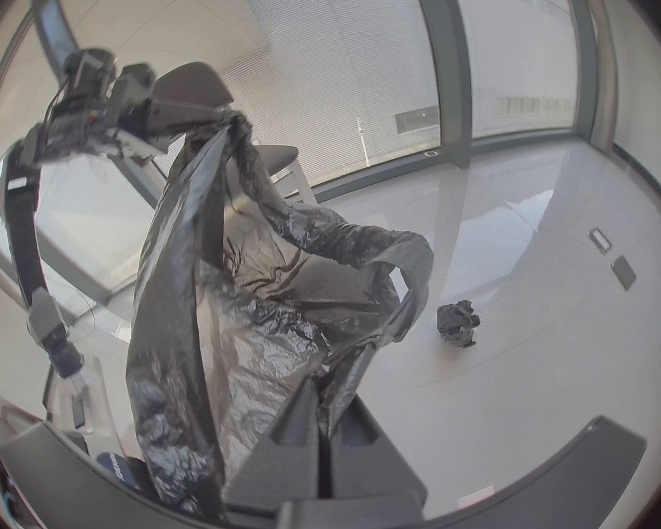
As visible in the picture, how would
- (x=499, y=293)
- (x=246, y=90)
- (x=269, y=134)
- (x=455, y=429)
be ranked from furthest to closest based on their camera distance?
1. (x=269, y=134)
2. (x=246, y=90)
3. (x=499, y=293)
4. (x=455, y=429)

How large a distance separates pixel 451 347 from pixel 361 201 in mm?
721

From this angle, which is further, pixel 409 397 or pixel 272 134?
pixel 272 134

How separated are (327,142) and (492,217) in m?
0.788

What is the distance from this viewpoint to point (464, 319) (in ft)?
1.230

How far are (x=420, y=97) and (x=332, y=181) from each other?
0.612m

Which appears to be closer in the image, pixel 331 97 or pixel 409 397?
pixel 409 397

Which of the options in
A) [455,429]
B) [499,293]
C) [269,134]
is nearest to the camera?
[455,429]

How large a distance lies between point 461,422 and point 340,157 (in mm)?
1111

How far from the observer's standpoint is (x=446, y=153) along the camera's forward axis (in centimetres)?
87.3

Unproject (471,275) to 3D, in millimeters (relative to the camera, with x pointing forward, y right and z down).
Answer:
(553, 441, 34)

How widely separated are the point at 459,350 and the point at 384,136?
95.2 cm

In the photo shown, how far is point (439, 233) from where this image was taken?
0.682 m

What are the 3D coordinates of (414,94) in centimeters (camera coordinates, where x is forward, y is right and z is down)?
(72.0, 40.0, -78.4)

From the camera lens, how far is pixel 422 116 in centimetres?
80.2

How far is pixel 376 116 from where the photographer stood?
796 millimetres

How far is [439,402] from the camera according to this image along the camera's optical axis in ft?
1.302

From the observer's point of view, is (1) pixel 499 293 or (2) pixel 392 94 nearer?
(1) pixel 499 293

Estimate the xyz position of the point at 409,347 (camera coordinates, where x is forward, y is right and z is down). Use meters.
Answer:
(0.504, 0.217, 0.226)

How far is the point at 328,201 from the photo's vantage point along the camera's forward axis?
1.010m

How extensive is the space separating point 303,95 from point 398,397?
111.8 cm

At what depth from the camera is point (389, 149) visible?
3.025 feet

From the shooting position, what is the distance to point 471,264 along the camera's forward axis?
22.58 inches
